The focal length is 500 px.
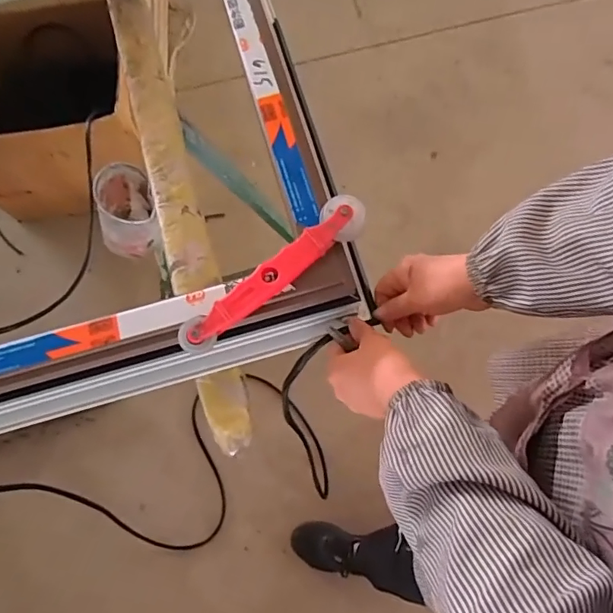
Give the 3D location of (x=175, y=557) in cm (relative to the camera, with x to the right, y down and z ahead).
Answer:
(-32.9, 62.9, 124.9)

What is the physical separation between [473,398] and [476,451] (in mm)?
1260

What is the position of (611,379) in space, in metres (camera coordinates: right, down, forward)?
(0.220, 0.053, 0.360)

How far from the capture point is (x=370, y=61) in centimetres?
165.9

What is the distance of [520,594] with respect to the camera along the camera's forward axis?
0.274 meters

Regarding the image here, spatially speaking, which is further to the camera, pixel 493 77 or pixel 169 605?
pixel 493 77

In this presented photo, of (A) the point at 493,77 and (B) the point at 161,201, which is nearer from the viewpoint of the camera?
(B) the point at 161,201

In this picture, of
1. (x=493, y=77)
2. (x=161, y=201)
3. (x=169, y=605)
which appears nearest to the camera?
(x=161, y=201)

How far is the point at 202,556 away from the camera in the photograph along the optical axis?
1246mm

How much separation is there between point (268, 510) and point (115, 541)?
1.286 ft

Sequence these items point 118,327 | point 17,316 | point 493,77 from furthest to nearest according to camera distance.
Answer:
point 493,77 > point 17,316 > point 118,327

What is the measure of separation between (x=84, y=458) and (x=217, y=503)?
386 millimetres

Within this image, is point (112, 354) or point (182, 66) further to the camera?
point (182, 66)

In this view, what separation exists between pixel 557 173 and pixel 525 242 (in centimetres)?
134.8

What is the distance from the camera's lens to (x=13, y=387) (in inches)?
17.70

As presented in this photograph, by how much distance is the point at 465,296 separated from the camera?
0.426 m

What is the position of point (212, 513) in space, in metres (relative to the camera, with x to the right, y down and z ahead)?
(-0.263, 0.579, 1.391)

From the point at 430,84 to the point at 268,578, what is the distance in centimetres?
153.5

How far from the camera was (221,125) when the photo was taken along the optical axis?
1613 millimetres

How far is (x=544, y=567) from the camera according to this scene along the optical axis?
11.31 inches

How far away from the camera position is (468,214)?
5.011 feet

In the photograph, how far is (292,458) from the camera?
128.9 centimetres

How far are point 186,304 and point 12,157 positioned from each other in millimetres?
1041
